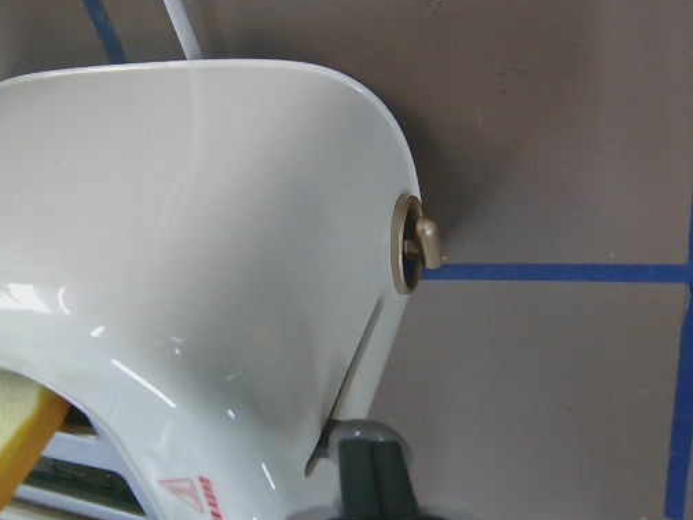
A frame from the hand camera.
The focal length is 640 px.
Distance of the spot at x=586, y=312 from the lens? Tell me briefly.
The spot at x=586, y=312 appears at a camera distance of 0.300 m.
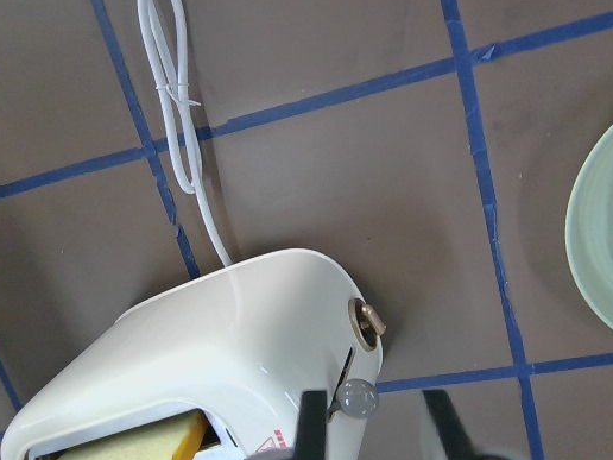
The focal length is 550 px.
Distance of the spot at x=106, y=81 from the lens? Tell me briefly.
The spot at x=106, y=81 appears at a camera distance of 0.431 m.
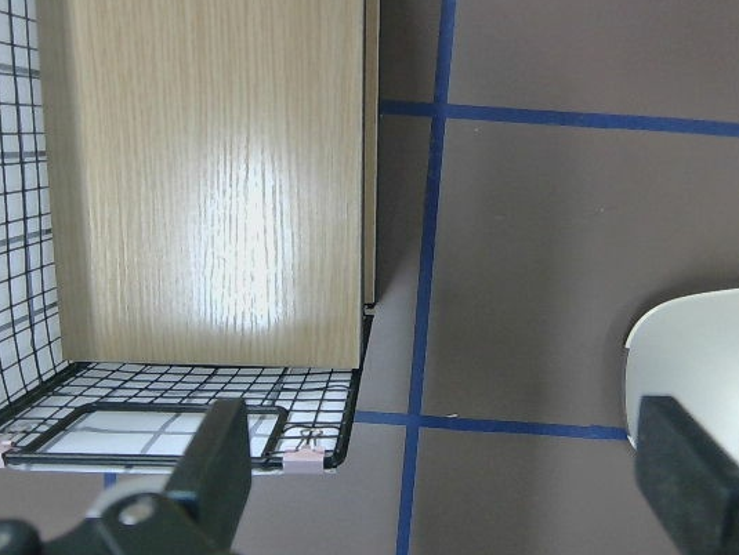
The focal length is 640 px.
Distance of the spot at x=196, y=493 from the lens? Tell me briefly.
The spot at x=196, y=493 appears at a camera distance of 0.114 m.
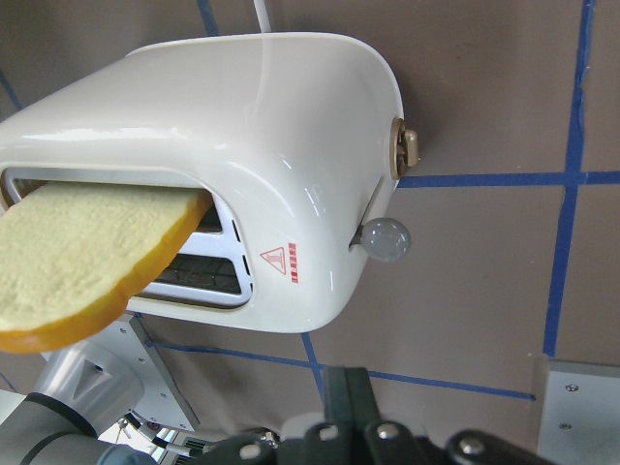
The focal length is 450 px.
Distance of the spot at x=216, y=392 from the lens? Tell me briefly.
The spot at x=216, y=392 appears at a camera distance of 0.647 m.
